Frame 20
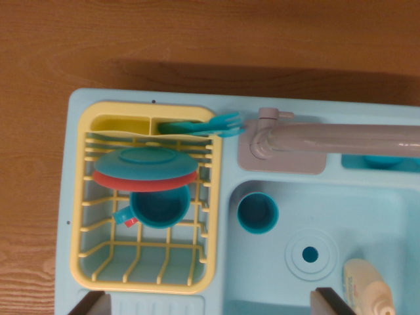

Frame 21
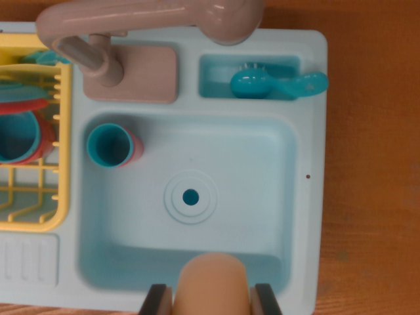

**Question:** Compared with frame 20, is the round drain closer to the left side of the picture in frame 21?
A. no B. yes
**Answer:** B

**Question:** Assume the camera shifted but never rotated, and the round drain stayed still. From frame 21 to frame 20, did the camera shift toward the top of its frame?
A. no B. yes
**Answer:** B

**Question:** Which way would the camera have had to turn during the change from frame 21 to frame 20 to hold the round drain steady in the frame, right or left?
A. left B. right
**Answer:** B

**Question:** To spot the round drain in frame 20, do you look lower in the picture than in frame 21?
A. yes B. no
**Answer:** A

